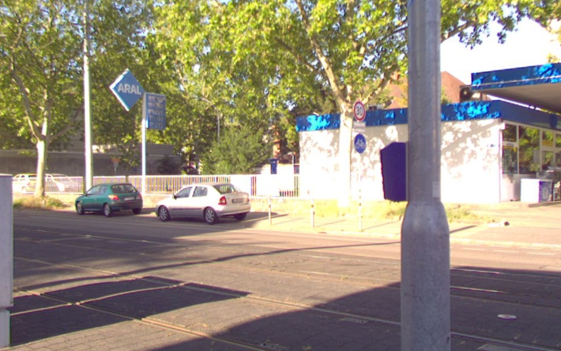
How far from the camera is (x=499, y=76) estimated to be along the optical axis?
2272cm

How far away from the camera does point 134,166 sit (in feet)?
166

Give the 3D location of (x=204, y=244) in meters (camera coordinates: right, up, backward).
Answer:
(-1.60, -1.41, -12.63)

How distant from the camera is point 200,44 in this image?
21018 millimetres

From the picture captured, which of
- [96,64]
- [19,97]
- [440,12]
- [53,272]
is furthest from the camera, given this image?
[19,97]

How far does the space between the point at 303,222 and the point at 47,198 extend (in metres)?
17.6

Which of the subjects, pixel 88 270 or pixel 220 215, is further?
pixel 220 215

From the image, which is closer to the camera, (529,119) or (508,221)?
(508,221)

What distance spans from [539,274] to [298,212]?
47.0 ft

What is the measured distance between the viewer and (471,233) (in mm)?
16271

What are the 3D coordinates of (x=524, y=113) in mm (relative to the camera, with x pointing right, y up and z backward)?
(9959, 2484, -24809)

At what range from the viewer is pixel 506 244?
14.7 m

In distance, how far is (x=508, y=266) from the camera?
943cm

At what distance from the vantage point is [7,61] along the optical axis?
1416 inches

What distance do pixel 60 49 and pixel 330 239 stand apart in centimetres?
2739

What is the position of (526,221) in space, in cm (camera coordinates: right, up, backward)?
(749, -136, -1854)

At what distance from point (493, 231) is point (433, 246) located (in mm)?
3513

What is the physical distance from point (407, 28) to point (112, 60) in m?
38.7

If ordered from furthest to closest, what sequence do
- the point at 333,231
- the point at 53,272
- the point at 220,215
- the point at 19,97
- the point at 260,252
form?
the point at 19,97
the point at 220,215
the point at 333,231
the point at 260,252
the point at 53,272

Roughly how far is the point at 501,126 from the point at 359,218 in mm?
6915

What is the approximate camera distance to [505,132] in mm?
23261

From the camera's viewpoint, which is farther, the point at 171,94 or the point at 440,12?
the point at 171,94

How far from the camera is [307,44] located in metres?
22.6
